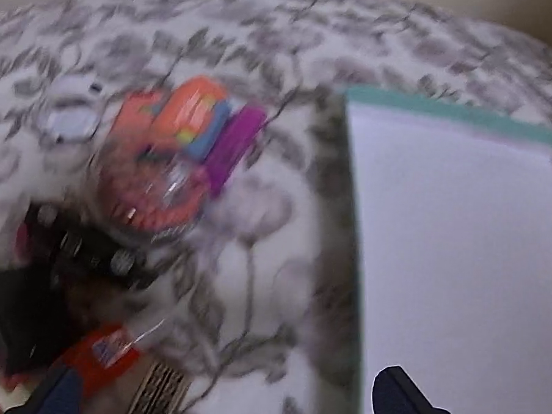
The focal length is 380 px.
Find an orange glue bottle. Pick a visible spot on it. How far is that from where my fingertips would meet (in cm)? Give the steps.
Where the fingertips would meet: at (228, 364), depth ≈ 12.9 cm
Orange glue bottle: at (108, 352), depth ≈ 17.7 cm
Ahead = object depth - fingertip depth = 17.7 - 12.9 = 4.8 cm
Right of the fingertips ≈ -5.9 cm
Down from the fingertips ≈ 0.9 cm
Distance = √(ahead² + right² + down²) = √(4.8² + (-5.9)² + 0.9²) = 7.7 cm
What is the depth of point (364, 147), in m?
0.241
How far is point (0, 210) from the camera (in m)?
0.242
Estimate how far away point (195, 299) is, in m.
0.206
